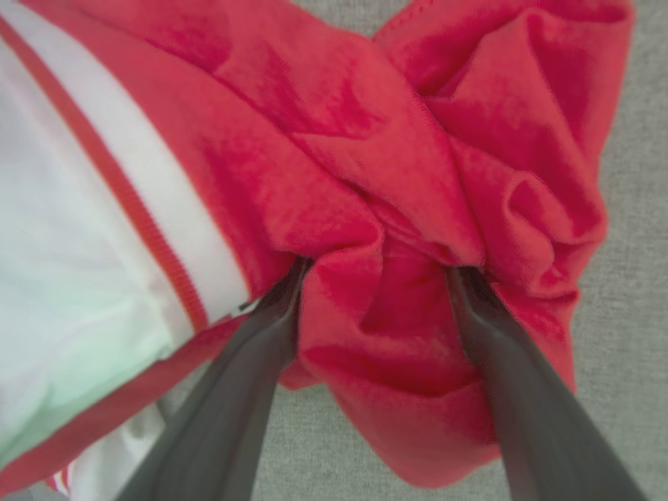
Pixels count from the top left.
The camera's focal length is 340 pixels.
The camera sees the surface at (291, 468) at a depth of 11cm.
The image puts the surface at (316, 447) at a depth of 10cm.
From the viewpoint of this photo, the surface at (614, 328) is 8cm away.
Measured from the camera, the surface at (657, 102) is 6cm away.
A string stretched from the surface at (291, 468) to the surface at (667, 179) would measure 13cm.
